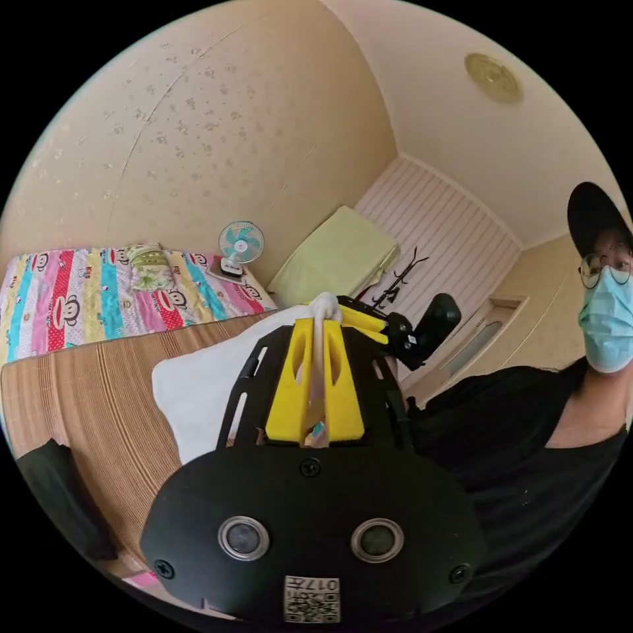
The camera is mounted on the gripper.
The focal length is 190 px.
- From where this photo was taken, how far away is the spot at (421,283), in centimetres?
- 189.9cm
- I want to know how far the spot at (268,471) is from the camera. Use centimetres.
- 4.4cm
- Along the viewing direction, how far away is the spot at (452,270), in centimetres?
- 171.4cm
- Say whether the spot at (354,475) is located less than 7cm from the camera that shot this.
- yes
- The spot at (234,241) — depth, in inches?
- 52.7in
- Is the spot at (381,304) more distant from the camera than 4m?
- no
